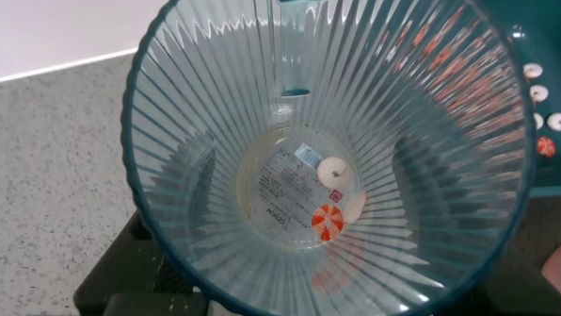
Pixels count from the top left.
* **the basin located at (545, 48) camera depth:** 29.8 cm.
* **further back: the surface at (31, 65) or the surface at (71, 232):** The surface at (31, 65).
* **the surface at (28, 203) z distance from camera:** 30.6 cm.
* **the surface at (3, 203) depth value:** 30.8 cm.
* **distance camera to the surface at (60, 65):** 35.9 cm.
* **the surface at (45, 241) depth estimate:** 29.3 cm.
